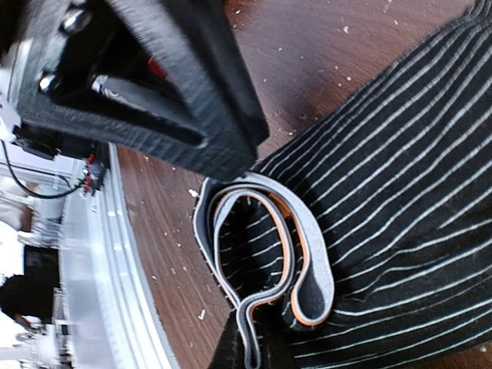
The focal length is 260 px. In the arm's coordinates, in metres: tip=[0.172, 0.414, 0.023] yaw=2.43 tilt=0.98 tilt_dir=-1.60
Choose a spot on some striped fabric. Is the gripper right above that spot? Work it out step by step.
Striped fabric: pixel (392, 174)
Spot straight below the gripper: (273, 317)
Error right in the picture: about 0.055 m
Error up in the picture: about 0.049 m
Picture right, in the arm's axes = (cos(yaw), sin(yaw)) = (cos(2.43), sin(2.43)) = (-0.757, 0.653)
Picture up, in the arm's axes = (-sin(yaw), cos(yaw)) = (-0.653, -0.757)
Move = error right * picture right + error up * picture up = 0.055 * (-0.757, 0.653) + 0.049 * (-0.653, -0.757) = (-0.074, -0.001) m
New position = tip + move = (0.172, 0.414) + (-0.074, -0.001) = (0.098, 0.413) m
Length of the move = sqrt((-0.074)^2 + (-0.001)^2) = 0.074 m
Lined up (within 0.02 m)? 0.074 >= 0.02, so no
